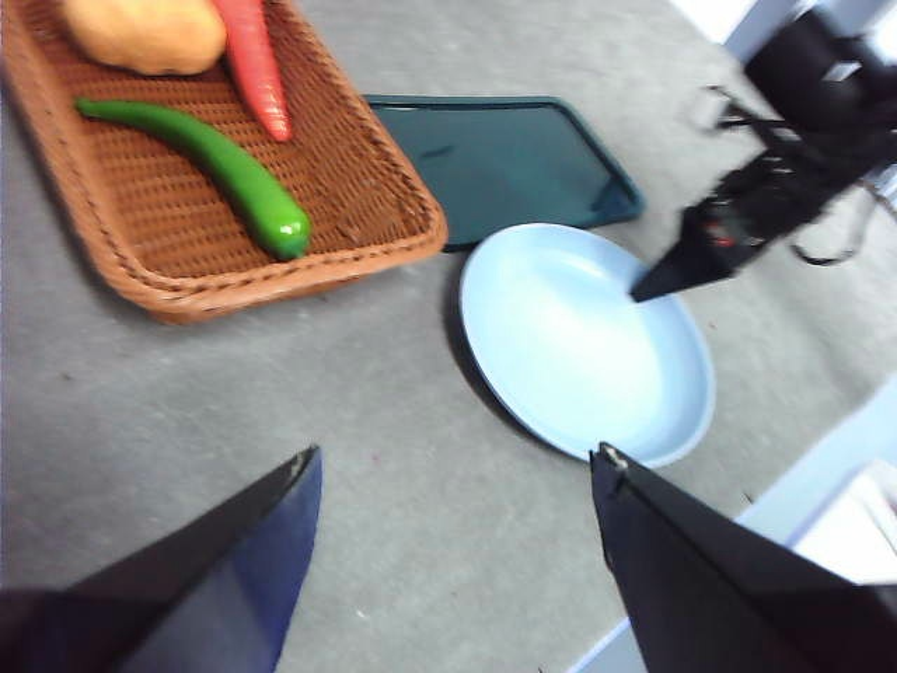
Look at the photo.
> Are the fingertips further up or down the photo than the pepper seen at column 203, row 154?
down
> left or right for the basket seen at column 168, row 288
left
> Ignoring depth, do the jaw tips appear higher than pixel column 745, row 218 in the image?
no
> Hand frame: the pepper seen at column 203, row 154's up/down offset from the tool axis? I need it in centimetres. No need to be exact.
4 up
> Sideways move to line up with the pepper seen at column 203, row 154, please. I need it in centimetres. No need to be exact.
15 left
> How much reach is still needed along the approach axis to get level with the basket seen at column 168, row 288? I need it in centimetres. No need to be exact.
16
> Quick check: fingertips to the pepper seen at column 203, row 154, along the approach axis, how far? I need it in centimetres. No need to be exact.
28
